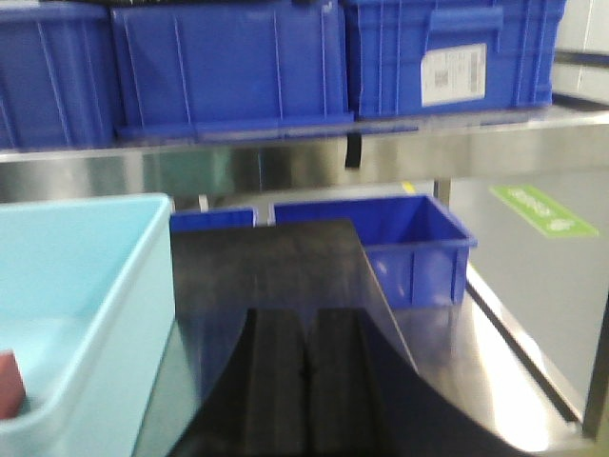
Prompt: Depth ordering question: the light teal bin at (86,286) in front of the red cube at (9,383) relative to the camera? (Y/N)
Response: N.

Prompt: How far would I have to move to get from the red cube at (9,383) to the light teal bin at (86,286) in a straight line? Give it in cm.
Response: 10.3 centimetres.

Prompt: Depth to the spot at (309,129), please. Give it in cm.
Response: 67.1 centimetres.

